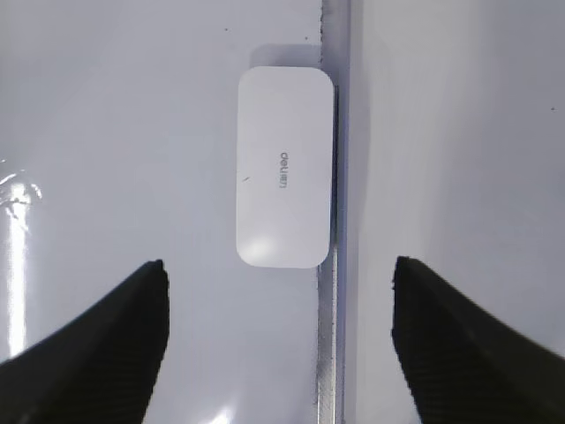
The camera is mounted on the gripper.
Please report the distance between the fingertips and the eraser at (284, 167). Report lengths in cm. roughly 16.4 centimeters
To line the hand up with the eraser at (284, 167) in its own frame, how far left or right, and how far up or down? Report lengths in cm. 0.6 centimeters right and 2.6 centimeters down
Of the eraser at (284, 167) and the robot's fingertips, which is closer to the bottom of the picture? the robot's fingertips
